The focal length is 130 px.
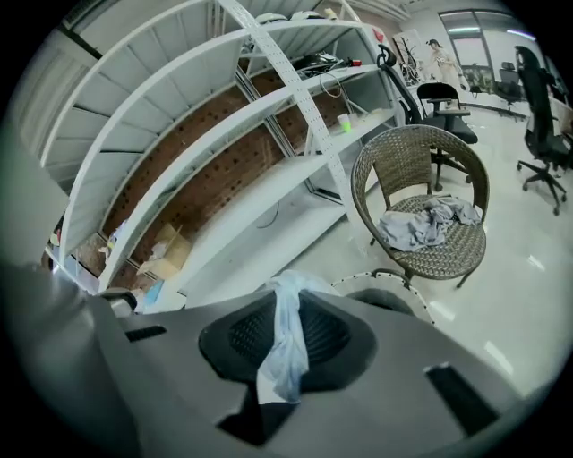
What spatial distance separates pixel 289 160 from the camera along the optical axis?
105.2 centimetres

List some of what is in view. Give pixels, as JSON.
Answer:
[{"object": "cloth", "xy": [285, 344]}]

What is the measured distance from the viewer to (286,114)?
3.563ft

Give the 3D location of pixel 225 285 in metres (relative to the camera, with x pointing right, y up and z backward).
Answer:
(-0.582, -0.532, -1.078)

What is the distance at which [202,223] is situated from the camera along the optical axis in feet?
3.887

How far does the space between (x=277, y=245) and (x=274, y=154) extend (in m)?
0.865

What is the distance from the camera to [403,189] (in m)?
0.512

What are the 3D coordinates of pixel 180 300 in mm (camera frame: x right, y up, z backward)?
(-1376, -927, -1286)

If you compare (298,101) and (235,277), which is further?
(235,277)

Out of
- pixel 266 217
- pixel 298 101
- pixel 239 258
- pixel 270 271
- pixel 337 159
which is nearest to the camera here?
pixel 298 101

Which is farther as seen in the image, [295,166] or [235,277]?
[235,277]

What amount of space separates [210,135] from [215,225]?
0.643 meters

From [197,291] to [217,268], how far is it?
0.370m

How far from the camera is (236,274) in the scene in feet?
3.620

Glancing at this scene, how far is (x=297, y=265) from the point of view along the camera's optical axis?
1.069 meters

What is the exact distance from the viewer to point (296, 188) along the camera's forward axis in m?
1.389

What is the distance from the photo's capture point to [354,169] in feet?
1.474

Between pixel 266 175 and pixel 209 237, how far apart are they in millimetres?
656
